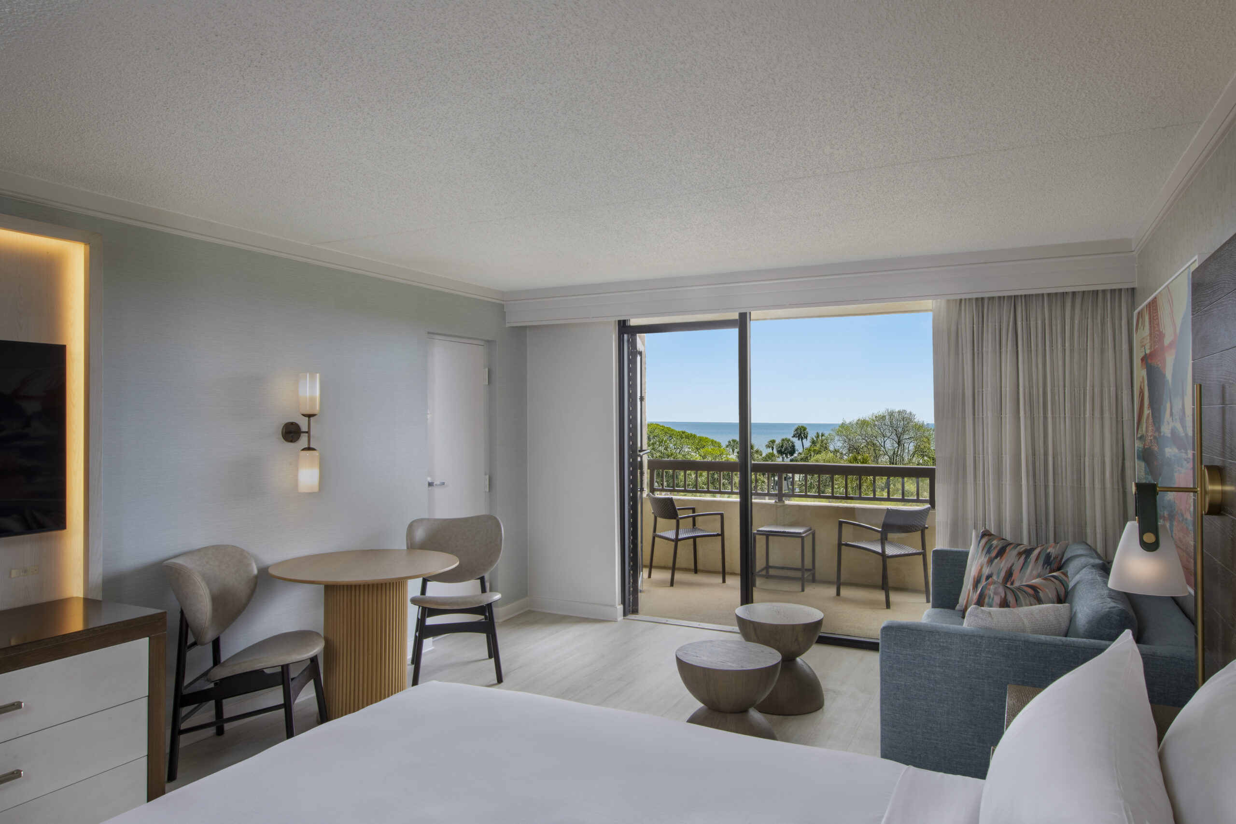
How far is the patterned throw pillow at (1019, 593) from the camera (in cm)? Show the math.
Edges: (971, 593), (1067, 587)
Physical size ≈ 40.0 cm
Apparent size = sqrt((1067 - 971)^2 + (593 - 587)^2) = 96 px
Focal length ≈ 740 px
Distance from the camera = focal length * physical size / apparent size = 740 * 40.0 / 96 = 308.3 cm
